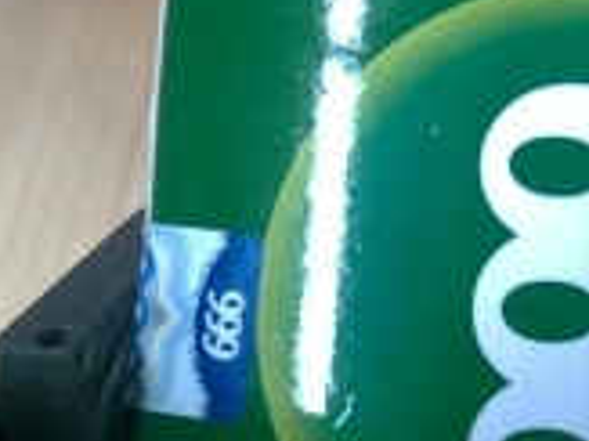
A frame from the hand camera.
Question: At which pixel can you see the carton, and how far away, in millimetres? Not visible? Then just say "n/a".
Answer: x=583, y=19, 66 millimetres

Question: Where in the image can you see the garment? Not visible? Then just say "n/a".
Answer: n/a

Question: Between point x=74, y=215 and point x=583, y=110, what's closest to the camera?
Answer: point x=583, y=110

